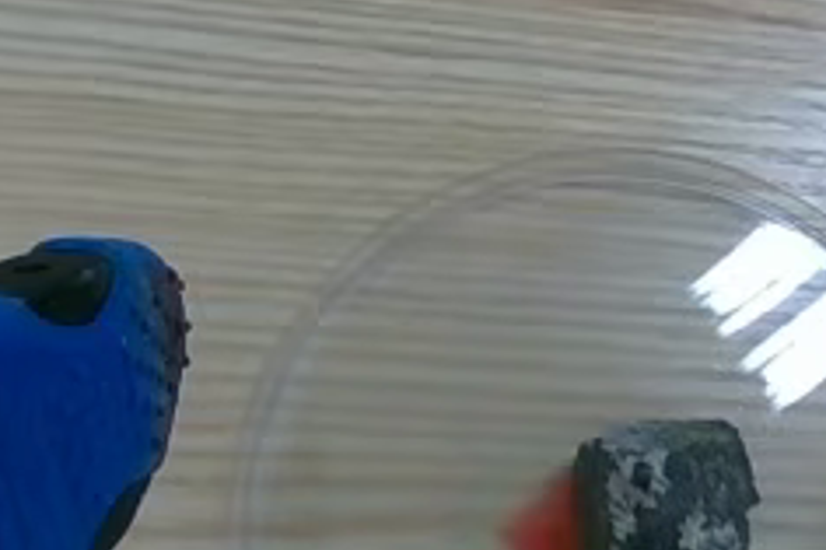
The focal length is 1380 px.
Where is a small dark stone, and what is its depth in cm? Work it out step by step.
Position in the image: (663, 488)
Endpoints: (579, 521), (754, 506)
Apparent span = √((754 − 579)² + (521 − 506)²) = 176 px
True span ≈ 2.0 cm
Distance = focal length × true span / apparent span = 1380 × 2.0 / 176 = 15.7 cm
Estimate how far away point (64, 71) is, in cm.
18.0
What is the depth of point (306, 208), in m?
0.178
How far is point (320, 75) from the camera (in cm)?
18.2
